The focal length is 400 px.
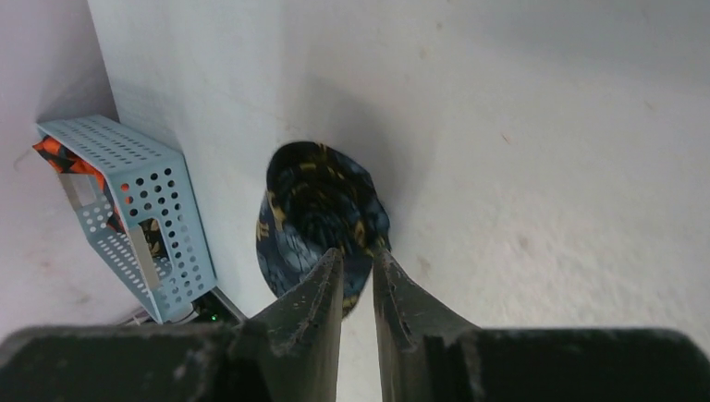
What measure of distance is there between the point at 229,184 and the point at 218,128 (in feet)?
0.189

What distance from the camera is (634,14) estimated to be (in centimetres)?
13.2

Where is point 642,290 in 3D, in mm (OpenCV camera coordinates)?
(121, 38, 164)

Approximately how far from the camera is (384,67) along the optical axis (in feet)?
0.696

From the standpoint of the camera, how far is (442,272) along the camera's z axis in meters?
0.242

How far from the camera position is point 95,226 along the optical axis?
652 millimetres

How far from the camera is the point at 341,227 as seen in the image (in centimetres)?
24.4

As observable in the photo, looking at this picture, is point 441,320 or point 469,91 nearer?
point 441,320

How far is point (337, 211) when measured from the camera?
249mm

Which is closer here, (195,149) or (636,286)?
(636,286)

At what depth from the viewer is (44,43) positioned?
0.519 metres

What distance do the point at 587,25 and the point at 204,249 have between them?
1.543 ft

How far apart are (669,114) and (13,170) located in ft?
2.391

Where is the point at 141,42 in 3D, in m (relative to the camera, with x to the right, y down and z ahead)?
(-0.219, -0.162, 0.408)

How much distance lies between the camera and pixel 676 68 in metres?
0.130

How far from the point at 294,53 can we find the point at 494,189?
15.3cm

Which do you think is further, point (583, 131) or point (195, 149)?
point (195, 149)

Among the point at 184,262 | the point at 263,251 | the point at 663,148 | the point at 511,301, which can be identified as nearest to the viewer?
the point at 663,148

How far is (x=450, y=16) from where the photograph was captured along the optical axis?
0.577 feet

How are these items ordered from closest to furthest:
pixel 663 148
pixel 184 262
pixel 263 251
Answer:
pixel 663 148 → pixel 263 251 → pixel 184 262

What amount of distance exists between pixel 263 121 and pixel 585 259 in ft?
0.777

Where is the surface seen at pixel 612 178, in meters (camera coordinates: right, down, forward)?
(0.103, -0.009, 0.156)

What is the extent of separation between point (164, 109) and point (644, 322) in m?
0.454
